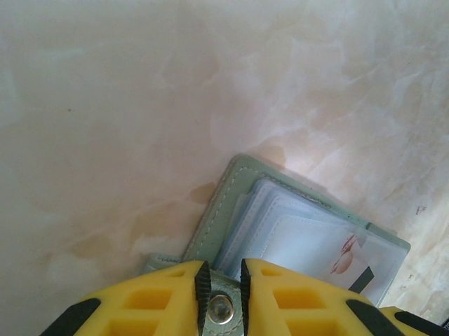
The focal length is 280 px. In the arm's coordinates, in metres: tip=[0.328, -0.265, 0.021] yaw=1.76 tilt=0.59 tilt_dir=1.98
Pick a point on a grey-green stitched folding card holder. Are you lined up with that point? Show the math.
Grey-green stitched folding card holder: pixel (235, 189)
Going straight down, the gripper lands at: (220, 268)
Gap right in the image ≈ 0.009 m
Gap up in the image ≈ 0.026 m
Image right, in the arm's axes = (cos(yaw), sin(yaw)) = (cos(1.76), sin(1.76)) = (-0.188, 0.982)
Image up, in the arm's axes = (-sin(yaw), cos(yaw)) = (-0.982, -0.188)
Move = gap right × image right + gap up × image up = 0.009 × (-0.188, 0.982) + 0.026 × (-0.982, -0.188) = (-0.027, 0.004) m
New position = tip + move = (0.328, -0.265) + (-0.027, 0.004) = (0.301, -0.261) m
Distance to move = √((-0.027)² + 0.004²) = 0.027 m
Lined up (within 0.02 m)? 0.027 ≥ 0.02, so no
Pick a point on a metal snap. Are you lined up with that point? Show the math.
Metal snap: pixel (221, 308)
Going straight down, the gripper lands at: (220, 268)
Gap right in the image ≈ -0.001 m
Gap up in the image ≈ -0.014 m
Image right, in the arm's axes = (cos(yaw), sin(yaw)) = (cos(1.76), sin(1.76)) = (-0.188, 0.982)
Image up, in the arm's axes = (-sin(yaw), cos(yaw)) = (-0.982, -0.188)
Move = gap right × image right + gap up × image up = -0.001 × (-0.188, 0.982) + (-0.014) × (-0.982, -0.188) = (0.014, 0.002) m
New position = tip + move = (0.328, -0.265) + (0.014, 0.002) = (0.342, -0.263) m
Distance to move = √(0.014² + 0.002²) = 0.014 m
Lined up (within 0.02 m)? 0.014 < 0.02, so yes
